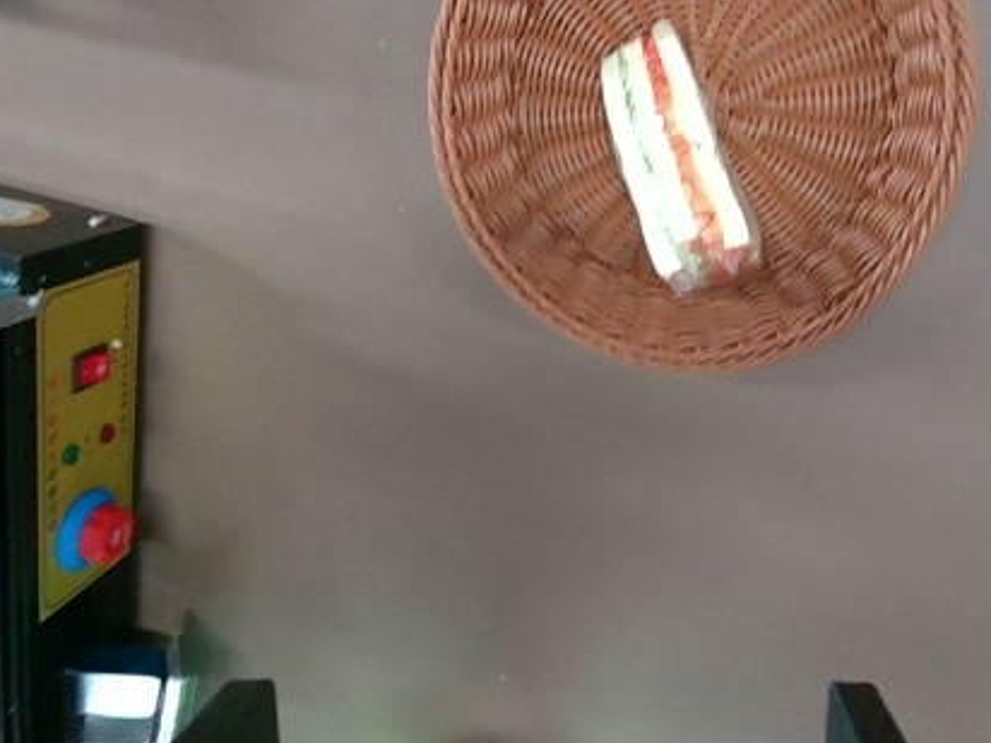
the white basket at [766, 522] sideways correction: can't see any white basket
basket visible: yes
